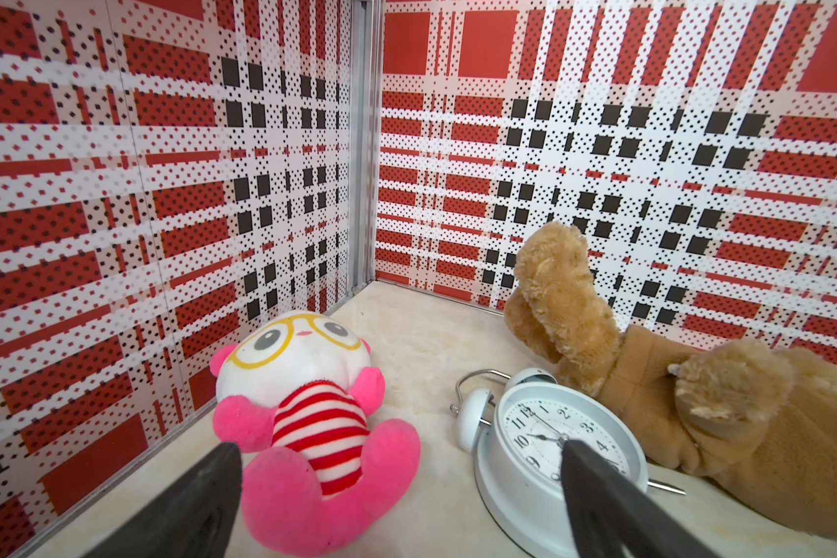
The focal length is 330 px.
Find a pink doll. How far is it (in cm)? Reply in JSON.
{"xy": [320, 424], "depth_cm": 21.6}
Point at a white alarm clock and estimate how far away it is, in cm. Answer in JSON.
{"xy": [525, 438], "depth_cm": 24.7}
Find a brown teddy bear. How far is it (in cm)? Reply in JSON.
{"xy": [688, 403], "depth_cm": 22.0}
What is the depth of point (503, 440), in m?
0.23
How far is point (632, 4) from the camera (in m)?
0.38
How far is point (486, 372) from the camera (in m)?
0.37
